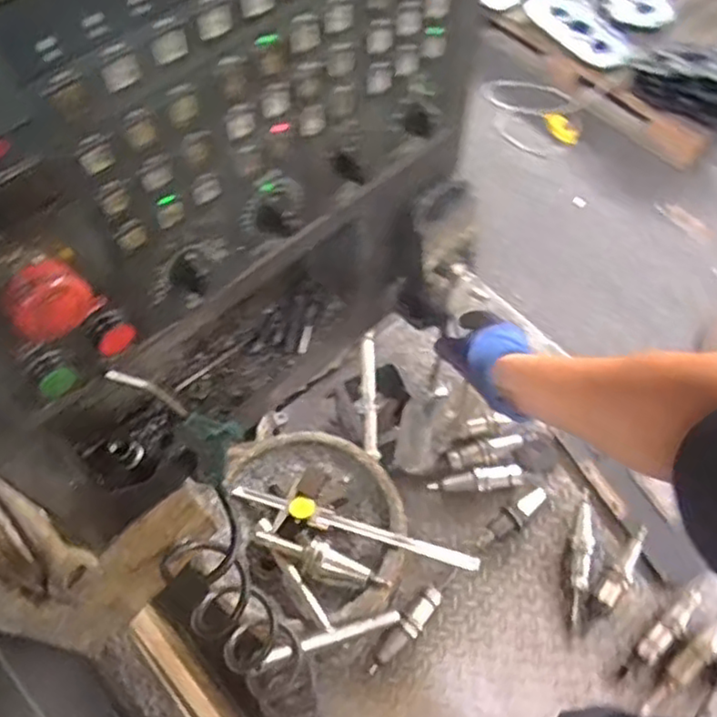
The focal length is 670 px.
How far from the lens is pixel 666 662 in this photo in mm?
1173

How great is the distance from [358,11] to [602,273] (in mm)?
1656

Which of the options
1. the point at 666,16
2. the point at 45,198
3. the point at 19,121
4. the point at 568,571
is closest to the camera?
the point at 19,121

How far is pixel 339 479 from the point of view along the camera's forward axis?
1.055 metres

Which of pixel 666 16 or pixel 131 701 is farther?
pixel 666 16

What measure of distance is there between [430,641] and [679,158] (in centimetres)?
159.6

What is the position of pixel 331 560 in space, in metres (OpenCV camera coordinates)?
(-0.039, 0.289, 0.968)

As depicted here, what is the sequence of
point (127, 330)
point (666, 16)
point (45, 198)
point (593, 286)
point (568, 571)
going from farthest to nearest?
point (666, 16), point (593, 286), point (568, 571), point (127, 330), point (45, 198)

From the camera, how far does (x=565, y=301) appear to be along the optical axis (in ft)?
6.192

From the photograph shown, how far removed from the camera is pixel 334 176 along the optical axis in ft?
1.589

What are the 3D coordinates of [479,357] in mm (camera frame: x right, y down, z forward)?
(114, -1, 636)

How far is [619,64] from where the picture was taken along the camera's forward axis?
2020 millimetres

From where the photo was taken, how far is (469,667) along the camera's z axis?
1.222 m

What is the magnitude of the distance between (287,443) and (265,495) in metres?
0.088

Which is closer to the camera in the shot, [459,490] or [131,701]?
[131,701]

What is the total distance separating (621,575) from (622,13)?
1774 millimetres

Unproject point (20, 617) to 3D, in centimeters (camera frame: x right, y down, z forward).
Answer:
(-29.7, 22.8, 59.3)

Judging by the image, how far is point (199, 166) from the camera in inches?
15.14

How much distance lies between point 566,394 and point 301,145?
0.270 metres

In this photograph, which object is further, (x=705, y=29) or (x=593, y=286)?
(x=705, y=29)

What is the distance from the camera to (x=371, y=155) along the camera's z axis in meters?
0.490

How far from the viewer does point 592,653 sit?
1.214 m

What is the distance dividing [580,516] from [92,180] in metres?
1.181
